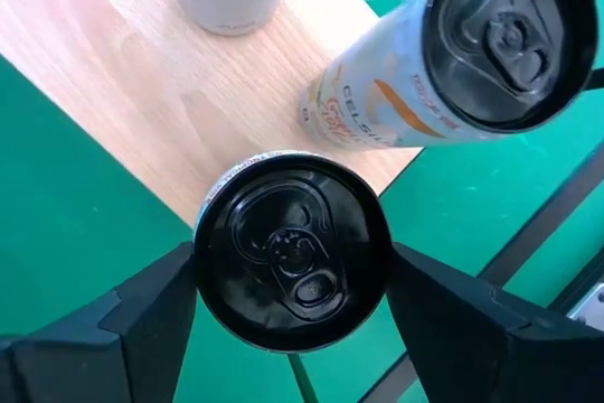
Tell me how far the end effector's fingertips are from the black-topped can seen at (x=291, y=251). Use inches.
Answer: 0.4 inches
